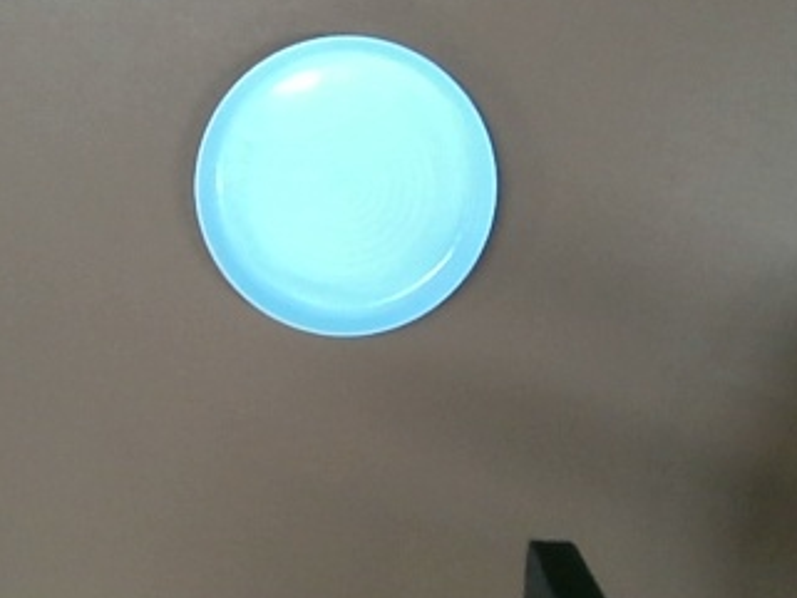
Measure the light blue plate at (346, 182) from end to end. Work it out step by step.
Actual span ≈ 18.9 cm
Edge pixels: (346, 35), (346, 336)
Span in pixels = 336 - 35 = 301 px
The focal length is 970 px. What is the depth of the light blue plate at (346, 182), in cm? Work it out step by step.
Distance = focal length × actual span / span in pixels = 970 × 18.9 / 301 = 60.9 cm
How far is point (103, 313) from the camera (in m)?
0.640
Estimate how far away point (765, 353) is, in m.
0.614
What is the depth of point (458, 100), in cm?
59.3
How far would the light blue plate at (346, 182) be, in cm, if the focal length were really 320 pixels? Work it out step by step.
Distance = focal length × actual span / span in pixels = 320 × 18.9 / 301 = 20.1 cm
